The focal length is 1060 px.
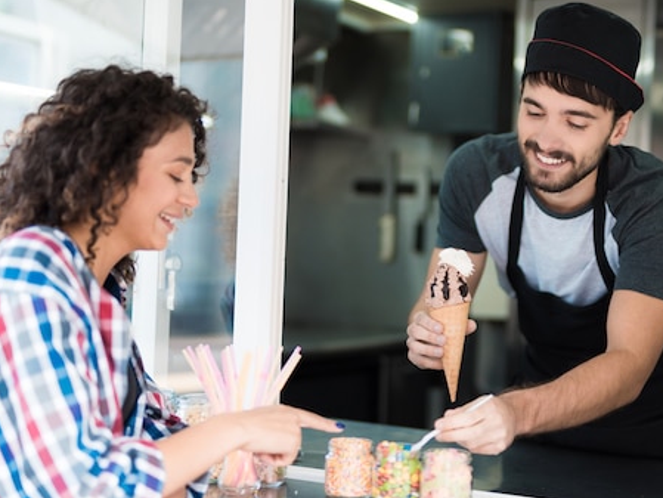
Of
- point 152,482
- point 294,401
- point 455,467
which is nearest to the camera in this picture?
point 152,482

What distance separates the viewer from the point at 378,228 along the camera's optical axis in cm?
559

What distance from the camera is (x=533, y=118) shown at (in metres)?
2.21

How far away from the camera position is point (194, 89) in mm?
2117

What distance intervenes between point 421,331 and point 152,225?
679 mm

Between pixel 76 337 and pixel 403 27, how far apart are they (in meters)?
4.41

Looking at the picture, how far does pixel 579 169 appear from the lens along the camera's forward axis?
223cm

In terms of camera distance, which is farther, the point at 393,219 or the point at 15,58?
the point at 393,219

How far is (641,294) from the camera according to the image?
6.95ft

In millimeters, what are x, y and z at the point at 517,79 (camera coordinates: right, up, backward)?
(765, 698, -4330)

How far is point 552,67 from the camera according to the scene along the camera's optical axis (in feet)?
7.00

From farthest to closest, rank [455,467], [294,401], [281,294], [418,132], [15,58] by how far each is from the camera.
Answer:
1. [418,132]
2. [294,401]
3. [15,58]
4. [281,294]
5. [455,467]

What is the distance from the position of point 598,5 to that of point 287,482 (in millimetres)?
2755

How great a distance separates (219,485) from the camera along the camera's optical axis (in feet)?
6.01

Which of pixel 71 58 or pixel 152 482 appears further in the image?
pixel 71 58

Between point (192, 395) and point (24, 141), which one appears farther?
point (192, 395)

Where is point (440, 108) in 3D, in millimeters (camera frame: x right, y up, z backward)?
(529, 679, -5109)

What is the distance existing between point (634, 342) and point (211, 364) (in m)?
0.85

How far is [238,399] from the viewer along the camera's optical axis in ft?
5.76

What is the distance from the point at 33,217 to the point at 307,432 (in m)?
1.24

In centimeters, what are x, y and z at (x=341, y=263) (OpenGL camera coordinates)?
(6, -8, -569)

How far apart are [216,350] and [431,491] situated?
601mm

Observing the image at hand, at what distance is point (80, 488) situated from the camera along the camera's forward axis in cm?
124
